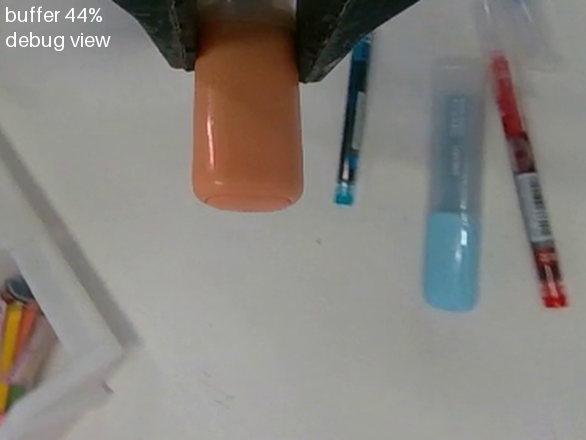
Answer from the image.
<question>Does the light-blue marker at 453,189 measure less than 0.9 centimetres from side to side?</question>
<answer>no</answer>
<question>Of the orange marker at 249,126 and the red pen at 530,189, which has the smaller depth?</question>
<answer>the orange marker</answer>
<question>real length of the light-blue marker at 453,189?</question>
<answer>11.6 centimetres</answer>
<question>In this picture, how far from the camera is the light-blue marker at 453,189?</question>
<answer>28.5 centimetres</answer>
